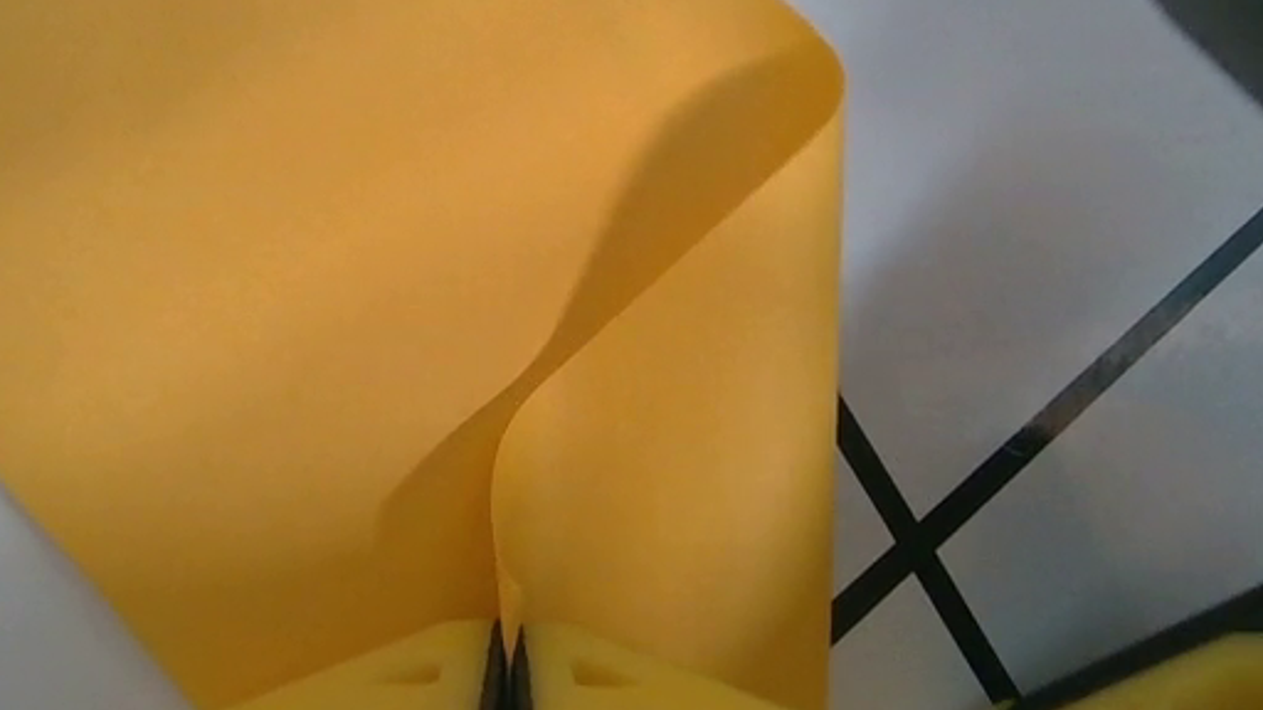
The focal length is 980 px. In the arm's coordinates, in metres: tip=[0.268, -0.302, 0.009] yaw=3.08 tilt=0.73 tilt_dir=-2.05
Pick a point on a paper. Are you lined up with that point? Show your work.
Paper: at (252, 159)
Spot straight below the gripper: (499, 662)
Error right in the picture ≈ -0.027 m
Error up in the picture ≈ 0.048 m
Picture right, in the arm's axes = (cos(yaw), sin(yaw)) = (cos(3.08), sin(3.08)) = (-0.998, 0.062)
Picture up, in the arm's axes = (-sin(yaw), cos(yaw)) = (-0.062, -0.998)
Move = error right · picture right + error up · picture up = -0.027 · (-0.998, 0.062) + 0.048 · (-0.062, -0.998) = (0.024, -0.050) m
Target = tip + move = (0.268, -0.302) + (0.024, -0.050) = (0.292, -0.352) m
Distance to move = √(0.024² + (-0.050)²) = 0.055 m
Lined up (within 0.02 m)? 0.055 ≥ 0.02, so no
